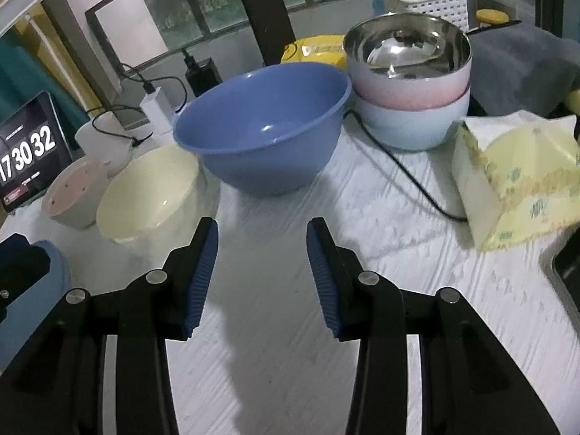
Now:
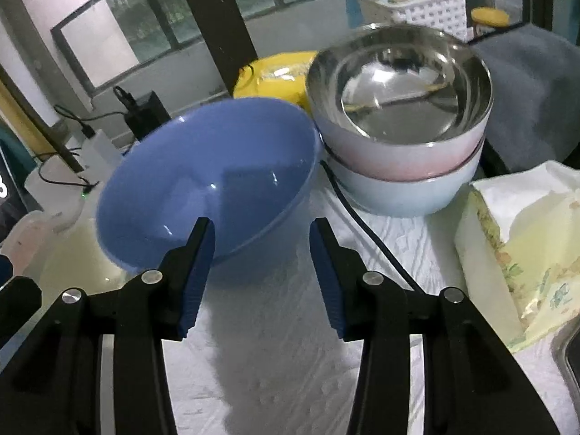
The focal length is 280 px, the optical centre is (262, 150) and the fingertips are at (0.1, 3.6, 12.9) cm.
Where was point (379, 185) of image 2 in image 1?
[394, 114]
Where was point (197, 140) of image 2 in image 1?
[252, 92]
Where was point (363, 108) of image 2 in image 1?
[382, 68]
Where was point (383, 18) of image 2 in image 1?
[399, 10]
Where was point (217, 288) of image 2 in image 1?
[255, 199]
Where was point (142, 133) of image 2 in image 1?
[200, 90]
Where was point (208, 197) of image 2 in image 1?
[260, 135]
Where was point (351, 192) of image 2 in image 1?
[374, 128]
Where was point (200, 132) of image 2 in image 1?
[255, 86]
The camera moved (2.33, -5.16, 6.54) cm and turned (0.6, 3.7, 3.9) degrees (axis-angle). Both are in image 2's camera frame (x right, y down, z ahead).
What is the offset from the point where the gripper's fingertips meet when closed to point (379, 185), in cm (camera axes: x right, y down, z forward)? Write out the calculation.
Same point in image 1: (394, 114)
Lens distortion: too large to triangulate
Estimated depth ≈ 14.1 cm
Right of the camera ≈ 6.3 cm
Down from the camera ≈ 1.9 cm
Offset = (right, down, depth) - fingertips = (6.3, 1.9, 14.1) - (0.1, 3.6, 12.9) = (6.2, -1.7, 1.2) cm
Would the fingertips close on that exact spot? no
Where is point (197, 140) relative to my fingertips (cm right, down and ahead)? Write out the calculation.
Same point in image 1: (252, 92)
Lens distortion: small
Without the rotation = (252, 92) rotated by (-0.6, -3.7, -3.9) degrees = (230, 96)
Parallax in y = 96 - 140 = -44 px
Pixels from centre = 96 - 150 = -54 px
Depth = (focal length * move down - pixels from centre * move ahead) / parallax = (280 * (-5.16) - (-54) * 6.54) / (-44) = (-1444.8 - (-353.16)) / (-44) = -1091.64 / (-44) = 24.8 cm
Right of the camera = (x - centre x) * depth / focal length = (197 - 262) * 24.8 / 280 = -5.8 cm
Down from the camera = (y - centre y) * depth / focal length = (140 - 150) * 24.8 / 280 = -0.9 cm
Offset = (right, down, depth) - fingertips = (-5.8, -0.9, 24.8) - (0.1, 3.6, 12.9) = (-5.9, -4.5, 11.9) cm
Would the fingertips close on that exact spot? no
